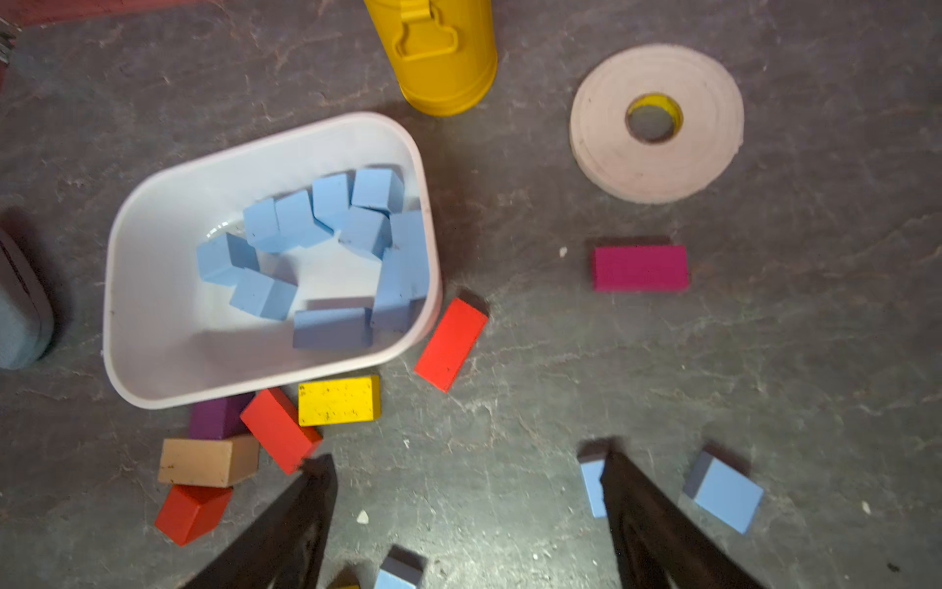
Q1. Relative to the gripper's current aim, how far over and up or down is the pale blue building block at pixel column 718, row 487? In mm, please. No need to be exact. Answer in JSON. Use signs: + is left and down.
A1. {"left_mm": -154, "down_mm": 104}

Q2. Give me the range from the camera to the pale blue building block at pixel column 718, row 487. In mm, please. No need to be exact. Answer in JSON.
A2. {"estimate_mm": 202}

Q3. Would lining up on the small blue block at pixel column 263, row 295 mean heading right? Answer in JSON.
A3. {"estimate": false}

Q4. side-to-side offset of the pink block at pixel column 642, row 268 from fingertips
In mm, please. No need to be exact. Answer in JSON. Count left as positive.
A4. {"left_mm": -123}

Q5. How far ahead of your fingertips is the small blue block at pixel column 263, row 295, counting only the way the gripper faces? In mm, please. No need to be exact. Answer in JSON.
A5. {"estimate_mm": 162}

